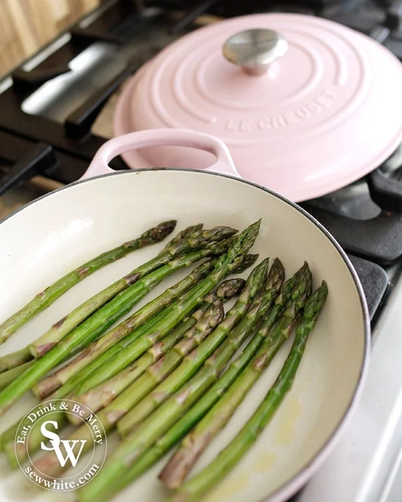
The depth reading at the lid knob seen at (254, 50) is 611 millimeters.
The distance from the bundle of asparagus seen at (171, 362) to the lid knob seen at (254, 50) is 266 millimeters.
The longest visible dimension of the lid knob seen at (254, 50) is 50 millimeters.
